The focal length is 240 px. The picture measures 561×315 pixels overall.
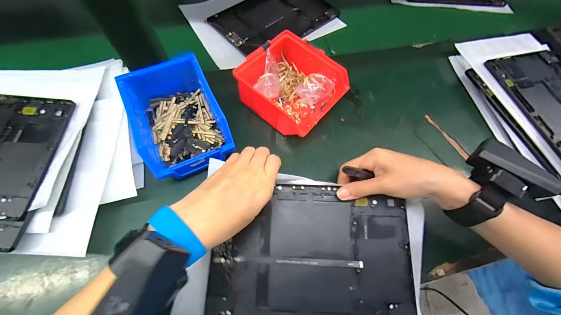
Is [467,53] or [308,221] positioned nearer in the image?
[308,221]

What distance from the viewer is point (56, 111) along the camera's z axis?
306 millimetres

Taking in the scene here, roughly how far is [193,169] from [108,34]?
18.5 cm

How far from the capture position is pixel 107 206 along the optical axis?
0.282 m

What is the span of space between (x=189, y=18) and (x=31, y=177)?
14.35 inches

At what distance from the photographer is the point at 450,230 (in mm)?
332

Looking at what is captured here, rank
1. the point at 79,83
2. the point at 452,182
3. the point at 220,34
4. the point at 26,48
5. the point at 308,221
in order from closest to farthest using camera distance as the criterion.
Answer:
the point at 452,182
the point at 308,221
the point at 79,83
the point at 220,34
the point at 26,48

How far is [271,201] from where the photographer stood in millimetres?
300

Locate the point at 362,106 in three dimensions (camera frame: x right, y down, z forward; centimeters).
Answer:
(13.9, -8.7, 39.7)

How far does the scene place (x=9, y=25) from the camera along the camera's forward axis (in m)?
0.623

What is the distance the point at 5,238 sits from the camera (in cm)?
25.1

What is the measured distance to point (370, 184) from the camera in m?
0.276

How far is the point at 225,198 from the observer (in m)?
0.223

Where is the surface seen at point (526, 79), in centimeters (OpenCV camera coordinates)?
(43.6, -13.8, 41.7)

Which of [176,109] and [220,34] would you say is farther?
[220,34]

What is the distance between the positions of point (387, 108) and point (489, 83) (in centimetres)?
18.5

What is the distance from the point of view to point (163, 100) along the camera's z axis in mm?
353

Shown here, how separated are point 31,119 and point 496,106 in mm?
683

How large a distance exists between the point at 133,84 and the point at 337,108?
303mm

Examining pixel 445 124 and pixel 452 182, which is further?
pixel 445 124

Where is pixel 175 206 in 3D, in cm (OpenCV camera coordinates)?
(-9.3, 4.3, 20.9)

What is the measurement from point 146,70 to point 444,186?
0.385m

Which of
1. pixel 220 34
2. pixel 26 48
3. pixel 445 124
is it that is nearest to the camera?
pixel 445 124
